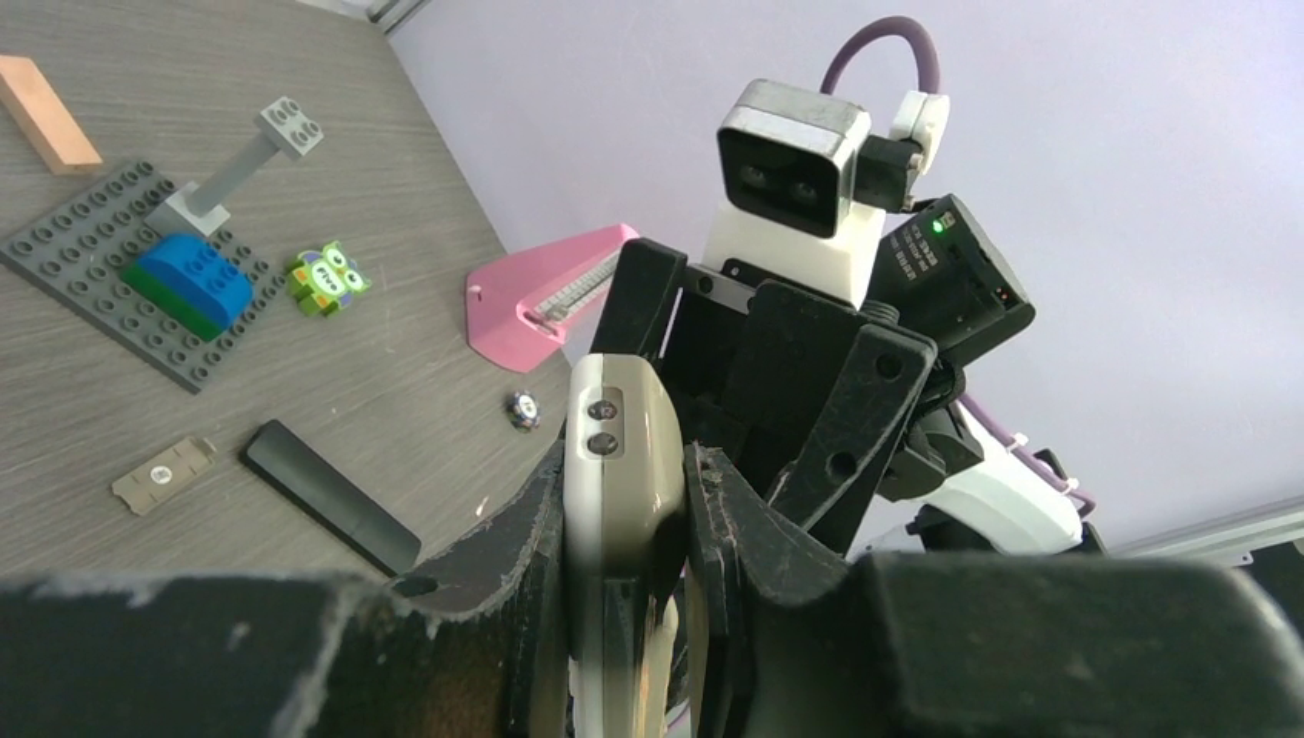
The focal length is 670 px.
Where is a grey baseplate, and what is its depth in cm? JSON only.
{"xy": [69, 252], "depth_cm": 40.0}
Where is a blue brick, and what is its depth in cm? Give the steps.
Pixel: (183, 262)
Opposite edges: (181, 298), (215, 251)
Span in pixels = sqrt((215 - 181)^2 + (298 - 251)^2) = 58 px
Real span: about 3.7 cm
Depth = focal length * real span / span in pixels = 670 * 3.7 / 58 = 42.7 cm
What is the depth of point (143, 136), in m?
0.48
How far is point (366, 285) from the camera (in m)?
0.59
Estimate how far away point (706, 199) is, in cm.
81.0
